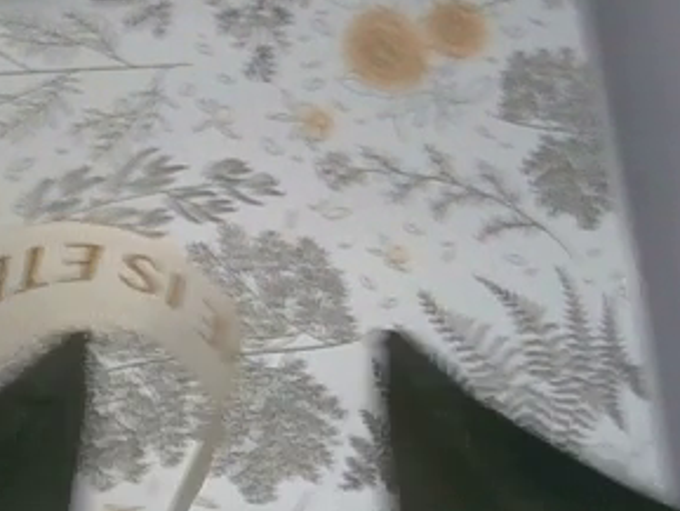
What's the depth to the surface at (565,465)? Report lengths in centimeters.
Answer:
Roughly 9.5 centimeters.
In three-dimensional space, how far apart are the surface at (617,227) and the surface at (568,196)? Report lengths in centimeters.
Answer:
Roughly 2.9 centimeters.
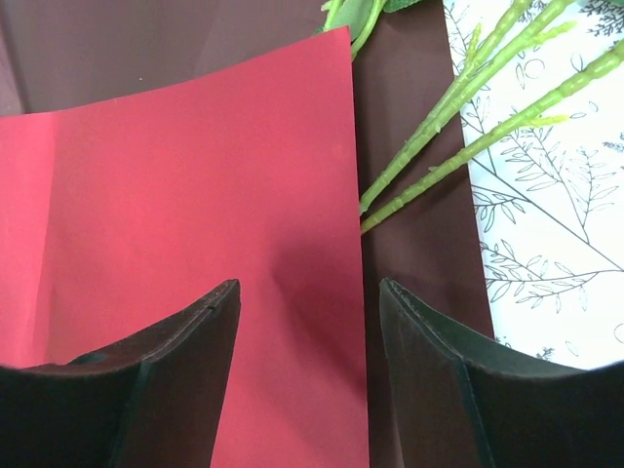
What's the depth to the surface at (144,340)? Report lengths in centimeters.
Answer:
Roughly 8.6 centimeters.
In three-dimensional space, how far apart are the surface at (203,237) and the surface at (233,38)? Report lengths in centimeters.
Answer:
Roughly 10.4 centimeters.
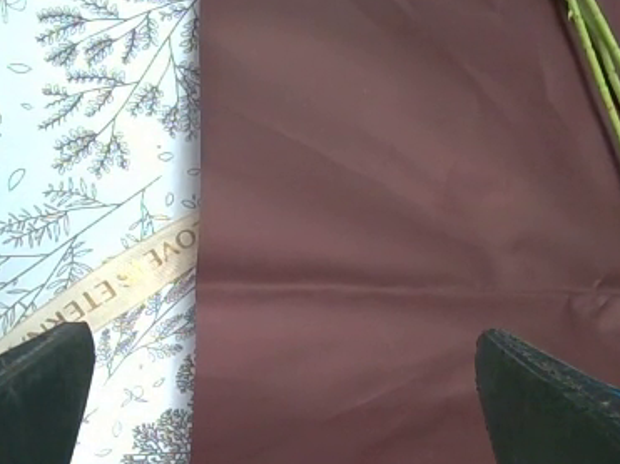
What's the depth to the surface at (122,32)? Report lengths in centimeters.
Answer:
Roughly 31.2 centimeters.
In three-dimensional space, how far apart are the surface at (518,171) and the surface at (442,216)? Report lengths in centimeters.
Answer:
Roughly 5.5 centimeters.
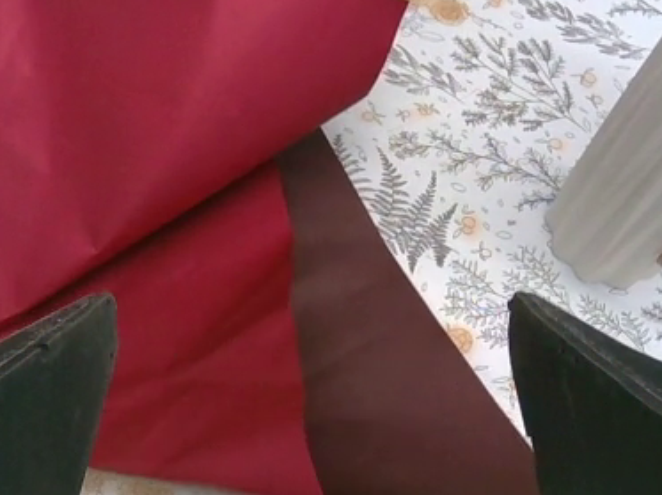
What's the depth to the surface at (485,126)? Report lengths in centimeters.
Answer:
Roughly 50.1 centimeters.
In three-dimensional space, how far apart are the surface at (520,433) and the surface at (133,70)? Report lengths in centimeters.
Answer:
Roughly 30.2 centimeters.
